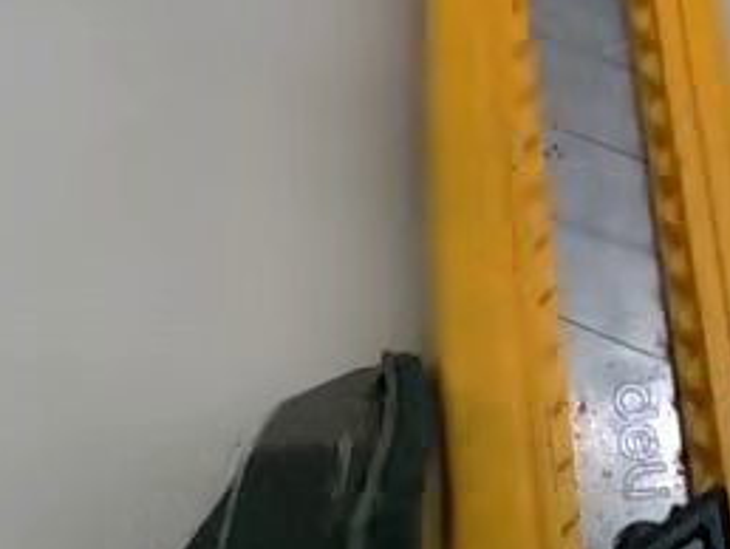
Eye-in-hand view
Operator: I'd like to know the distance between pixel (x=558, y=513) and the utility knife located at (x=604, y=244).
(A) 2.4 cm (B) 0.9 cm (C) 1.4 cm (D) 4.1 cm
Robot: A
Operator: what is distance of pixel (x=507, y=236) to the camera
(A) 4.8 cm (B) 9.4 cm
Robot: B
Operator: How far does the utility knife located at (x=604, y=244) lie from the point of view of this shot?
(A) 9.3 cm (B) 39.3 cm (C) 80.6 cm (D) 19.1 cm
Robot: A
Operator: If I'm looking through this camera, how far away is pixel (x=558, y=513)?
(A) 30.6 cm (B) 8.1 cm (C) 15.8 cm
Robot: B
